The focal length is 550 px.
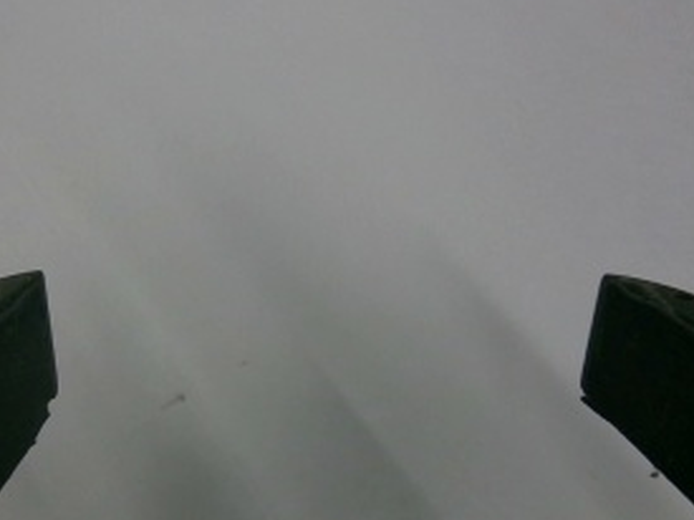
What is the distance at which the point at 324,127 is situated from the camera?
0.584 ft

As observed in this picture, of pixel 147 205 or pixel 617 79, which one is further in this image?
pixel 617 79

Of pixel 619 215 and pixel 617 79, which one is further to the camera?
pixel 617 79

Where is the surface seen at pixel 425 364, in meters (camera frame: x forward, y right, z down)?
(0.151, 0.020, 0.028)

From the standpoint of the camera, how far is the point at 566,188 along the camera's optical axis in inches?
7.51

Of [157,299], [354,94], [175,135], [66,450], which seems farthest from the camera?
[354,94]

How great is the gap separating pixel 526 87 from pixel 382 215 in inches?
3.26

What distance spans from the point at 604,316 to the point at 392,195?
9.0cm

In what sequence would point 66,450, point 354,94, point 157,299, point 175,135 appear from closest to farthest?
point 66,450 < point 157,299 < point 175,135 < point 354,94

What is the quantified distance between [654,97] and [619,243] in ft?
0.237

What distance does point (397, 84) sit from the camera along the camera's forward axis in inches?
7.62

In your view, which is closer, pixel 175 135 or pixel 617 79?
pixel 175 135

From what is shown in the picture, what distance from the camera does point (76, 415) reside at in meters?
0.123

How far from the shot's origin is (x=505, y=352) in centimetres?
15.9

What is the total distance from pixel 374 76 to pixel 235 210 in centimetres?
7.4

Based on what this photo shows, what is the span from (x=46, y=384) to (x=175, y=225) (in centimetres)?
7.8

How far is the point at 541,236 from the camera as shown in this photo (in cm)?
17.9

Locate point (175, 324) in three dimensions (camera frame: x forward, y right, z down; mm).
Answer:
(138, -45, 17)

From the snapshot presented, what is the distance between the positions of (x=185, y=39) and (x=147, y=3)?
0.021 meters

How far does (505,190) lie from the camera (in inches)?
7.25

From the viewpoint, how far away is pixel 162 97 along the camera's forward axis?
0.168 m

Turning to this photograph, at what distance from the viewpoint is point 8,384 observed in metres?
0.068

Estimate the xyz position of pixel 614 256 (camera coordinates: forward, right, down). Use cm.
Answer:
(18.3, 8.2, -0.1)
